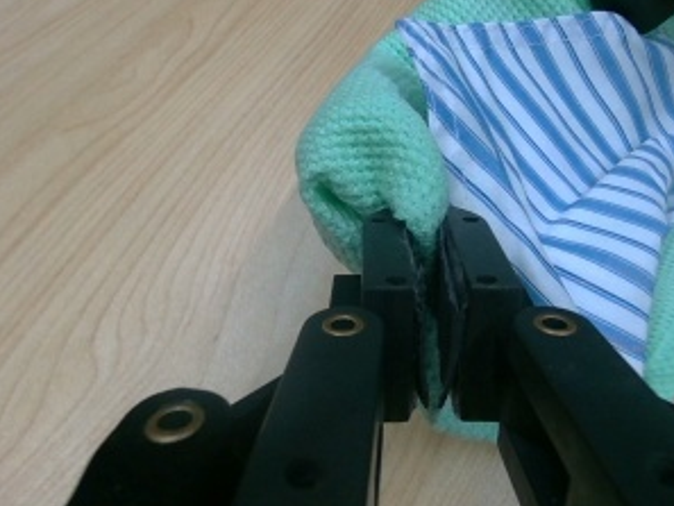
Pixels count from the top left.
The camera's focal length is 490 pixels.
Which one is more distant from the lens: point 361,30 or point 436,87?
Point 361,30.

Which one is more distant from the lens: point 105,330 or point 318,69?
Point 318,69.

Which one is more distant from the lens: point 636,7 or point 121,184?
Point 121,184.

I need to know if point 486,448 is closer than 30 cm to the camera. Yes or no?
Yes.

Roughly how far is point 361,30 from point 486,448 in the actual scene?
Around 18.0 cm.

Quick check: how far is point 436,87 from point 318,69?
Around 10.6 cm.

